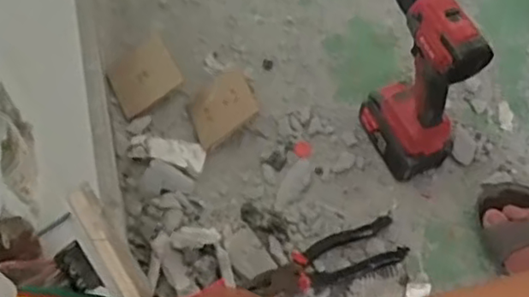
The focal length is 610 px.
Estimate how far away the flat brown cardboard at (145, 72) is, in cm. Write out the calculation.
Endpoints: (115, 98), (173, 58)
Physical size ≈ 9.2 cm
Size in pixels = sqrt((173 - 115)^2 + (98 - 58)^2) = 70 px
Depth = focal length * physical size / size in pixels = 610 * 9.2 / 70 = 80.2 cm
